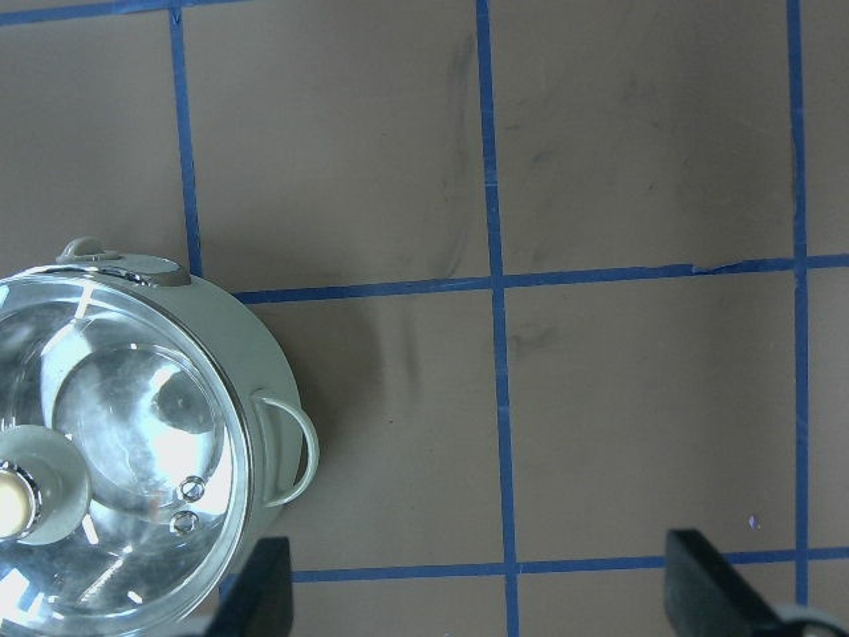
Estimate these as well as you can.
side-to-side offset of the beige lid knob from fingertips
I need it in cm. 22 centimetres left
How far away along the pointing direction is the beige lid knob from the gripper fingertips? I need it in cm. 15 centimetres
